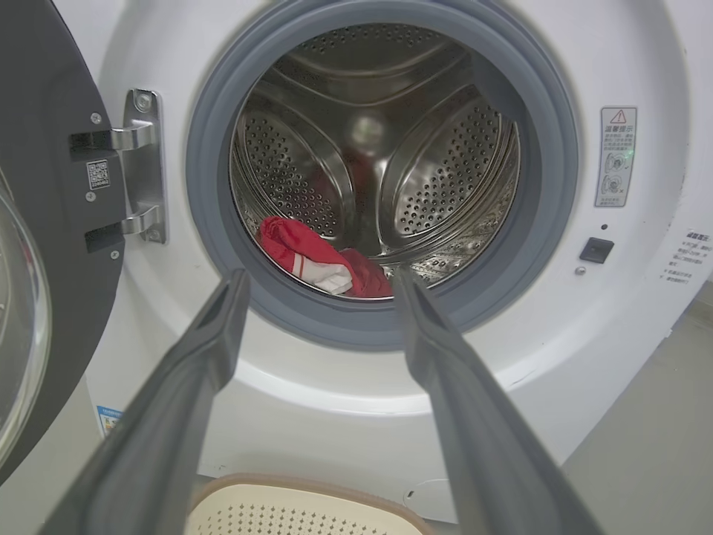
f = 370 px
[request] What's the camera's distance to point column 512, row 248?
[reply] 0.367 m
[request] What depth does the camera see point column 209, row 249 at?
[reply] 0.360 m
[request] Please give distance of point column 209, row 249 from point column 658, row 400.
[reply] 1.132 m
[request] Need the closer of point column 658, row 400 and point column 570, row 346 to the camera.
[reply] Point column 570, row 346
[request] Depth ordering question: point column 536, row 32 in front of point column 457, row 122 relative to the camera?
[reply] Yes
[request] At what distance from the camera does point column 338, row 432 appear?
[reply] 0.465 m
[request] Tell me the distance between point column 570, row 346 and point column 457, row 122.
[reply] 0.452 m
